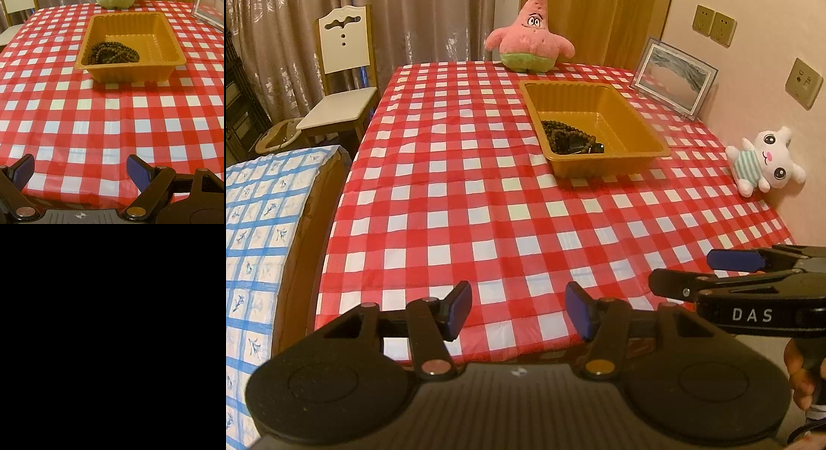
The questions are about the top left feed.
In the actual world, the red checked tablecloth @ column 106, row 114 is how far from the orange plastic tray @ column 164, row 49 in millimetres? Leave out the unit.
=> 225
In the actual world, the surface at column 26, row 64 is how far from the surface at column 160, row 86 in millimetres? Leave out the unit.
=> 349
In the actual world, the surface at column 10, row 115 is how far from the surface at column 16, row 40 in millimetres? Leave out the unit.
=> 352
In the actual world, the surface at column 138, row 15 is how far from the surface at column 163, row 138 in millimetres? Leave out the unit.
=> 363
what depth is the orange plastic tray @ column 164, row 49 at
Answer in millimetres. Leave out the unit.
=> 425
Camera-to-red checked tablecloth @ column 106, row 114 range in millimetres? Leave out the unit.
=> 340
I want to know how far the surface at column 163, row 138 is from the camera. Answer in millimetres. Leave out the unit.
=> 300
